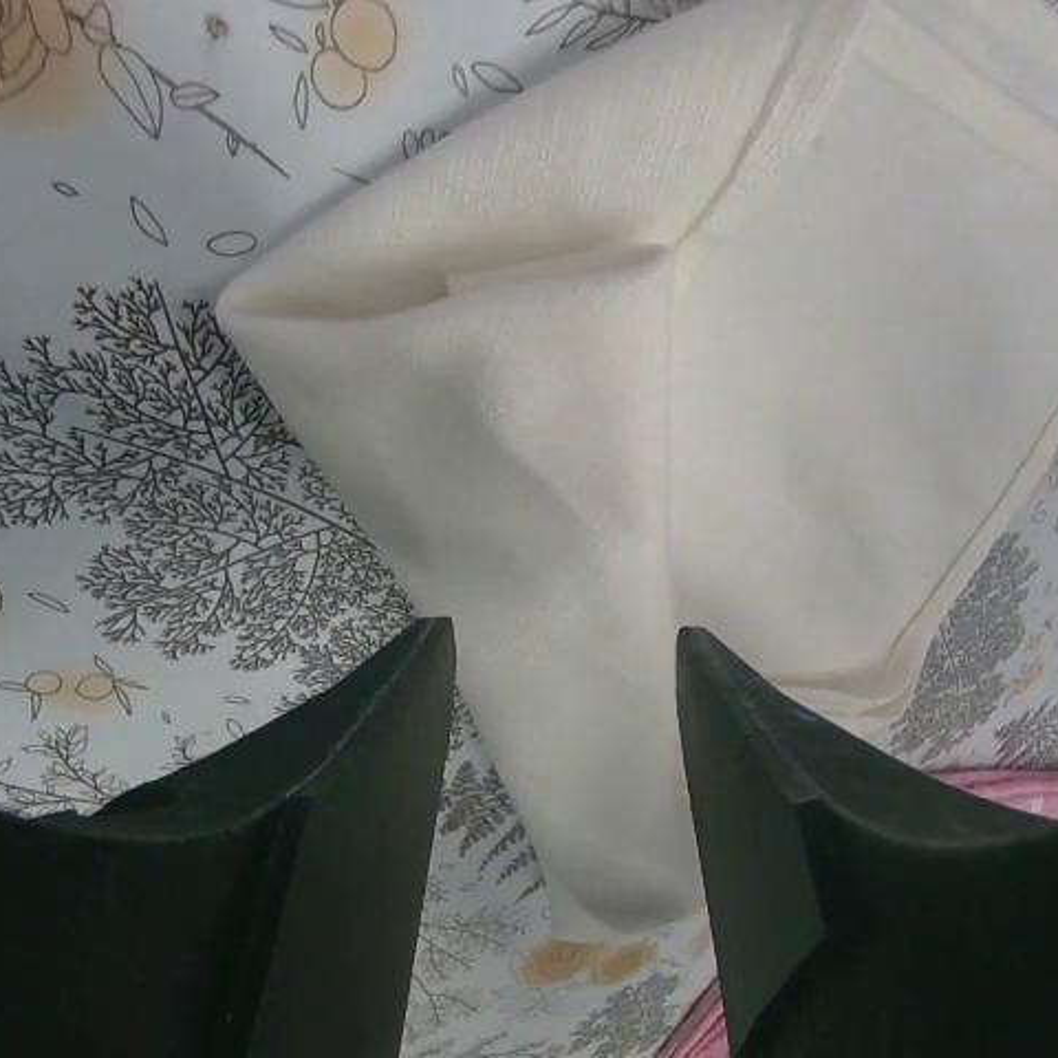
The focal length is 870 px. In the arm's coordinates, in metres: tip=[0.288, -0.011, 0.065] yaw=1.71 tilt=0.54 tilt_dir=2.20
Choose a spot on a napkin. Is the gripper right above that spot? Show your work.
Napkin: at (765, 375)
Spot straight below the gripper: (503, 564)
Gap right in the picture ≈ 0.077 m
Gap up in the picture ≈ 0.014 m
Picture right, in the arm's axes = (cos(yaw), sin(yaw)) = (cos(1.71), sin(1.71)) = (-0.139, 0.990)
Picture up, in the arm's axes = (-sin(yaw), cos(yaw)) = (-0.990, -0.139)
Move = gap right · picture right + gap up · picture up = 0.077 · (-0.139, 0.990) + 0.014 · (-0.990, -0.139) = (-0.025, 0.074) m
New position = tip + move = (0.288, -0.011) + (-0.025, 0.074) = (0.263, 0.063) m
Length of the move = √((-0.025)² + 0.074²) = 0.078 m
Lined up (within 0.02 m)? 0.078 ≥ 0.02, so no
